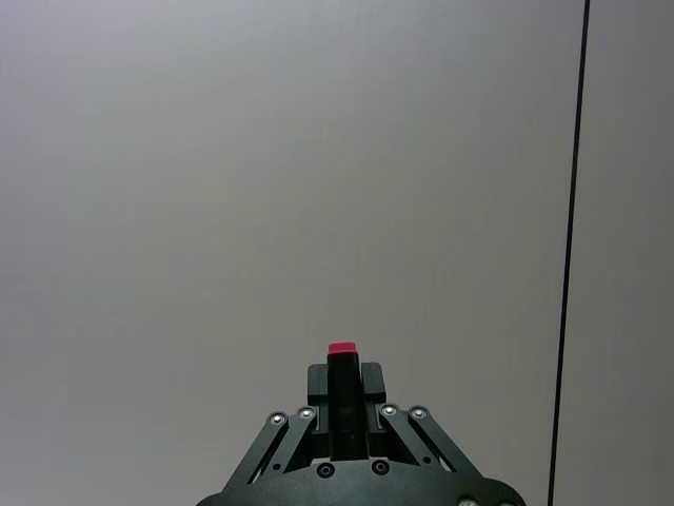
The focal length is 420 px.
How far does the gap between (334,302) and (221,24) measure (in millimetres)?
291

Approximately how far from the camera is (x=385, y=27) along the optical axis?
37.0 cm

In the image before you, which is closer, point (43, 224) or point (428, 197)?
point (428, 197)

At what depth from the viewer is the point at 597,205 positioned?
0.343 metres

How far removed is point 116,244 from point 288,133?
0.715ft

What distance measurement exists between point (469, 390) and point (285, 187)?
0.832 feet

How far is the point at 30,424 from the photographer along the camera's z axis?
0.468 meters

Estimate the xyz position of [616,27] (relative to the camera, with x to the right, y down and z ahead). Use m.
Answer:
(0.228, -0.182, 0.331)

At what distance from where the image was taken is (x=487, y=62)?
0.354 m

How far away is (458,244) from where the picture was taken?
36.9 cm

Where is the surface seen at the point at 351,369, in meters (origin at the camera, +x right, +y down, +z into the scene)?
(0.006, 0.042, 0.150)

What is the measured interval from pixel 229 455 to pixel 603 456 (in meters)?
0.351

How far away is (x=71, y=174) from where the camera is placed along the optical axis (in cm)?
44.1

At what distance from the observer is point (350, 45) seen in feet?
1.239

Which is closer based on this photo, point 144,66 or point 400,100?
point 400,100

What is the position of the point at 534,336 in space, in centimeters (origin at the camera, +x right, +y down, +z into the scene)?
(17.6, 7.3, 36.0)

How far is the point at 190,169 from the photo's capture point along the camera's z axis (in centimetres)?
41.7

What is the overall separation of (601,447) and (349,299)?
0.829ft

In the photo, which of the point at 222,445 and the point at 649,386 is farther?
the point at 222,445

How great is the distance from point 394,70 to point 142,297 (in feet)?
1.109

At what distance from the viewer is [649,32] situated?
32.7 centimetres
